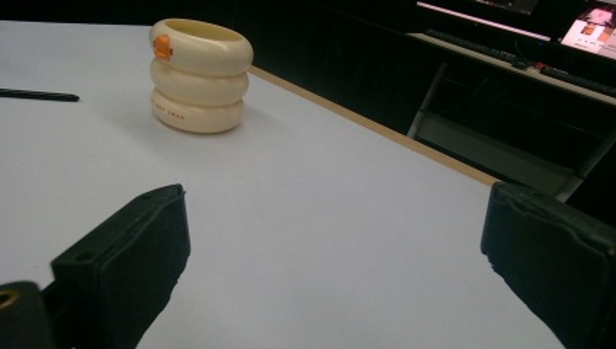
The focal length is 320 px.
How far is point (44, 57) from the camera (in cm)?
41.1
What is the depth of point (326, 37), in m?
1.632
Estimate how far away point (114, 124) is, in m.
0.322
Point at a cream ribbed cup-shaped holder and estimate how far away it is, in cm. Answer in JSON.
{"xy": [202, 61], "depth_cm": 29.9}
